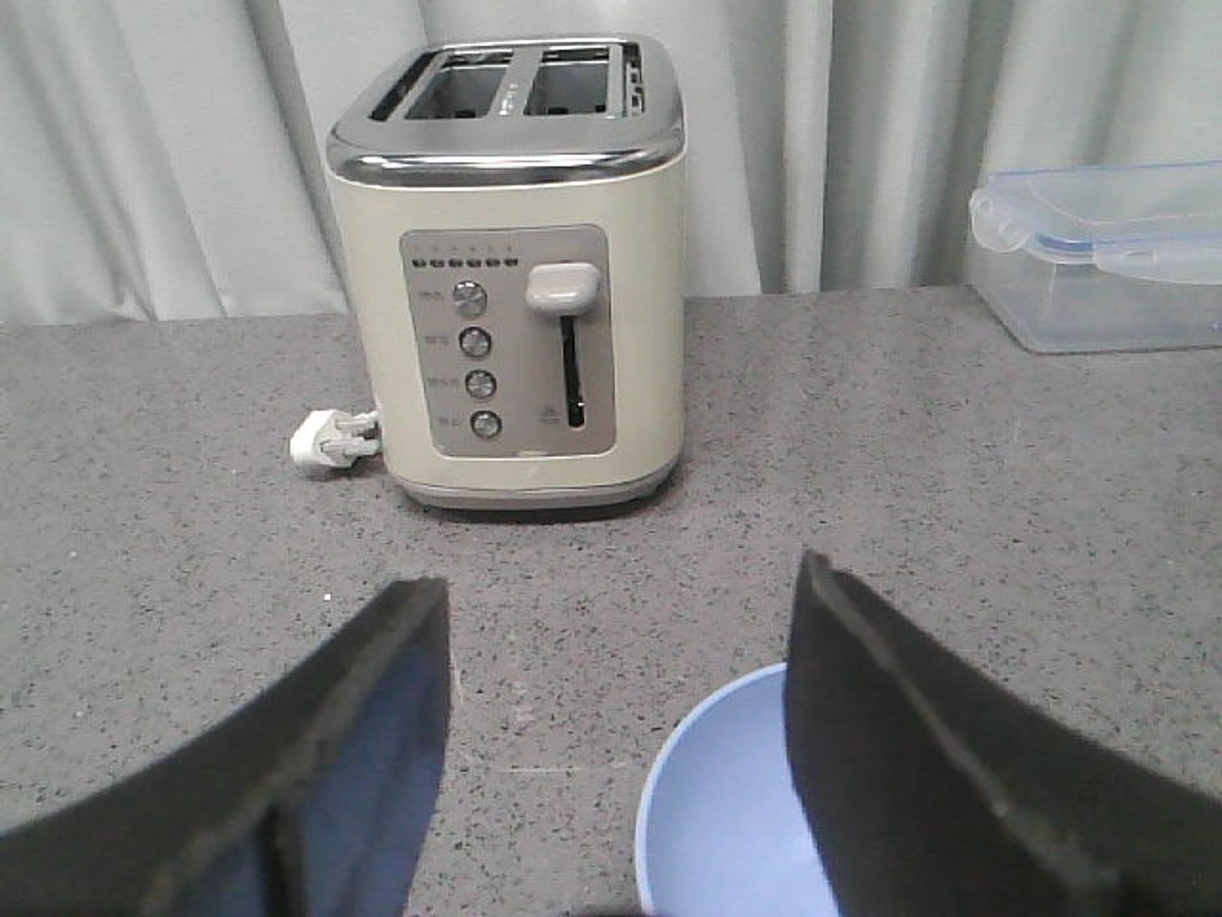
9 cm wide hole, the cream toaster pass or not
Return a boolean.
false

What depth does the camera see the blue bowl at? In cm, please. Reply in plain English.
29.0 cm.

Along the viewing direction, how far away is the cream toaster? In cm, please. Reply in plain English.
About 35.7 cm from the camera.

